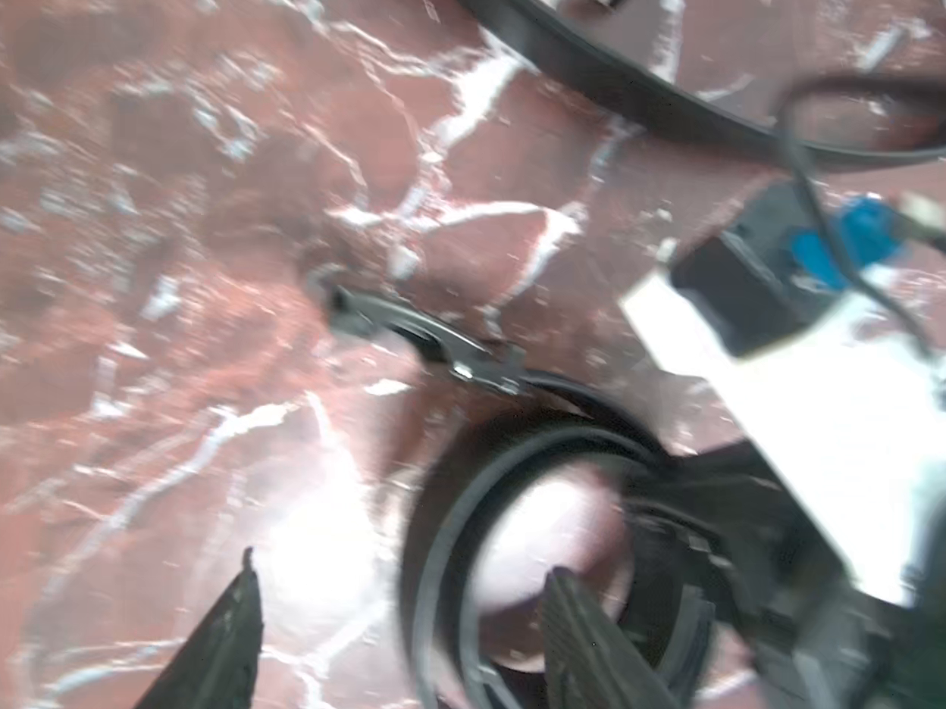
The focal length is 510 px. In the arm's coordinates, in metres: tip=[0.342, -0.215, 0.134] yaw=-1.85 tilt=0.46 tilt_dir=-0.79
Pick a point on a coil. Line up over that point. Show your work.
Coil: pixel (464, 557)
Spot straight below the gripper: (335, 410)
Offset right in the picture: about 0.042 m
Offset up in the picture: about -0.043 m
Picture right, in the arm's axes = (cos(yaw), sin(yaw)) = (cos(-1.85), sin(-1.85)) = (-0.276, -0.961)
Picture up, in the arm's axes = (-sin(yaw), cos(yaw)) = (0.961, -0.276)
Move = offset right * picture right + offset up * picture up = 0.042 * (-0.276, -0.961) + (-0.043) * (0.961, -0.276) = (-0.053, -0.028) m
Goal = tip + move = (0.342, -0.215) + (-0.053, -0.028) = (0.289, -0.243) m
Distance to move = sqrt((-0.053)^2 + (-0.028)^2) = 0.060 m
Lined up before the move (within 0.02 m)? 0.060 >= 0.02, so no
